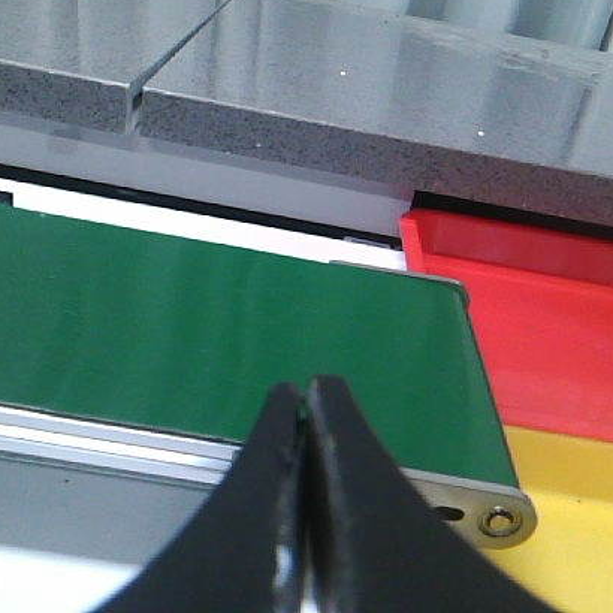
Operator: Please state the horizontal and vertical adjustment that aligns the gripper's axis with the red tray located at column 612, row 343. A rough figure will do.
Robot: 0.21 m right and 0.17 m down
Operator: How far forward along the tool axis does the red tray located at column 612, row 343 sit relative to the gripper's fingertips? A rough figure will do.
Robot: about 0.34 m
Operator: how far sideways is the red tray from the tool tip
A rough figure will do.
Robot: 0.21 m right
